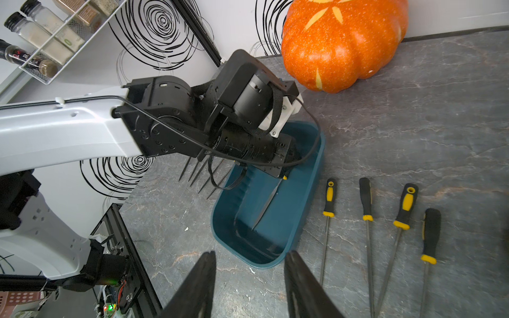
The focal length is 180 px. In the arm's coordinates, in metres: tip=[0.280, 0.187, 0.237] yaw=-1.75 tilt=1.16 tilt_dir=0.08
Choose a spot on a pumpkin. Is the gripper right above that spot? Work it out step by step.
Pumpkin: pixel (342, 36)
Spot straight below the gripper: (330, 283)
Gap right in the image: about 0.121 m
Gap up in the image: about 0.324 m
Image right, in the arm's axes = (cos(yaw), sin(yaw)) = (cos(-1.75), sin(-1.75)) = (-0.178, -0.984)
Image up, in the arm's axes = (-sin(yaw), cos(yaw)) = (0.984, -0.178)
Move = gap right * image right + gap up * image up = 0.121 * (-0.178, -0.984) + 0.324 * (0.984, -0.178) = (0.297, -0.177) m
New position = tip + move = (0.280, 0.187) + (0.297, -0.177) = (0.577, 0.010) m
Distance to move = sqrt(0.297^2 + (-0.177)^2) = 0.346 m
Lined up (within 0.02 m)? 0.346 >= 0.02, so no
